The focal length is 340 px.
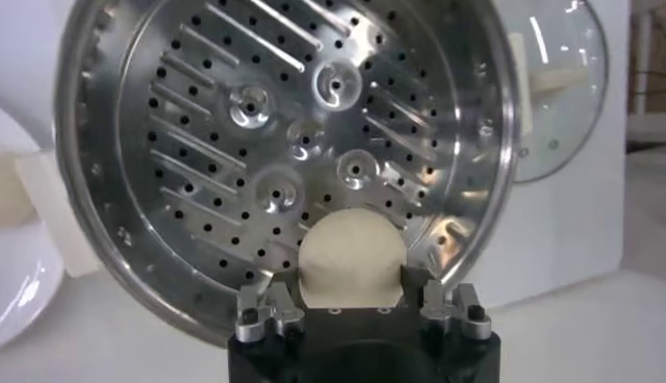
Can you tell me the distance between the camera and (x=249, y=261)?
0.299 meters

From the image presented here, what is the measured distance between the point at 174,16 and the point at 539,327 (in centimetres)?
57.9

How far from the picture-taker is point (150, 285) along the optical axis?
0.687ft

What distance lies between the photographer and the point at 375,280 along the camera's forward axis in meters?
0.237

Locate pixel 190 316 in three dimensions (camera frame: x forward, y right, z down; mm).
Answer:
(216, -92, 75)

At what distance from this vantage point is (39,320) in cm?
39.3

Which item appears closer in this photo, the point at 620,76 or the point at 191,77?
the point at 191,77

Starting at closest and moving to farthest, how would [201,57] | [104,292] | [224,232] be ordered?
[201,57]
[224,232]
[104,292]

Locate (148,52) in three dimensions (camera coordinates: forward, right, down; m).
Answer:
(0.245, -0.135, -0.105)

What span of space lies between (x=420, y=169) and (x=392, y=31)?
118 millimetres

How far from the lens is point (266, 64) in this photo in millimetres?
266

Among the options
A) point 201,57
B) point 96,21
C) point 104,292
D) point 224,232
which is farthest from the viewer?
point 104,292

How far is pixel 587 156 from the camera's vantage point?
1.742 feet

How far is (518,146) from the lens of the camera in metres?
0.252

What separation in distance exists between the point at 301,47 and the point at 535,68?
383mm

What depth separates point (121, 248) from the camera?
208 mm

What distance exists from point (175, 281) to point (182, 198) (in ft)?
0.225

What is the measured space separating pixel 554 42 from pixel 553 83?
0.120 m

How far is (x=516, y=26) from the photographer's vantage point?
1.538 feet

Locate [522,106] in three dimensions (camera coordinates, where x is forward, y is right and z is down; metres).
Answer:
(0.272, 0.150, -0.073)

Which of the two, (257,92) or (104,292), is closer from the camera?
(257,92)

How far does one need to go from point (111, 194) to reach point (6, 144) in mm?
217
